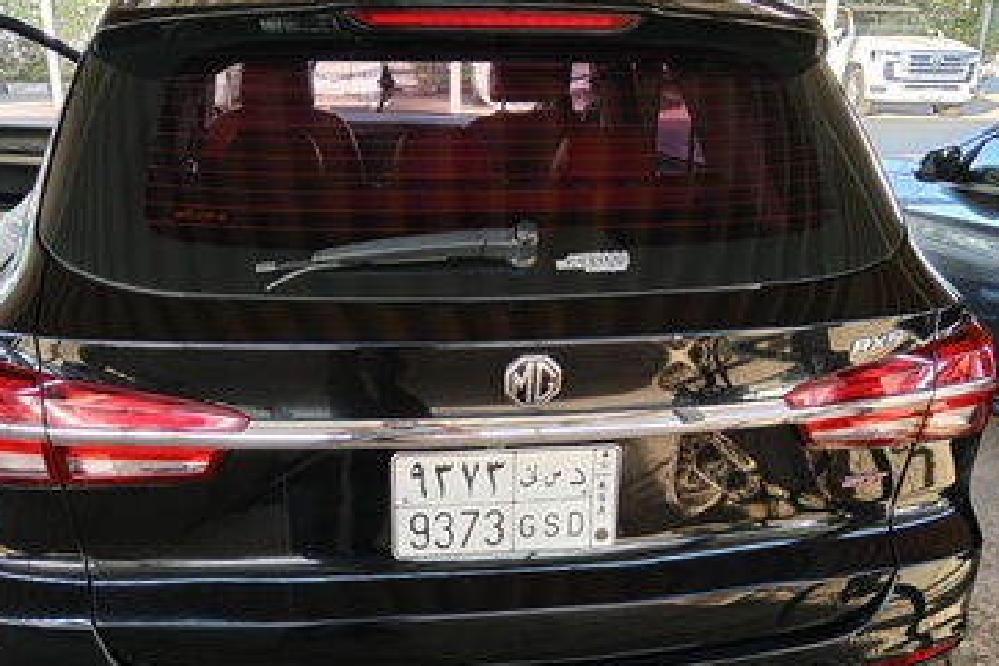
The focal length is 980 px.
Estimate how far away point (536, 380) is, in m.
1.281
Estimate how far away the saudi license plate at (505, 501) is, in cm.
135.1
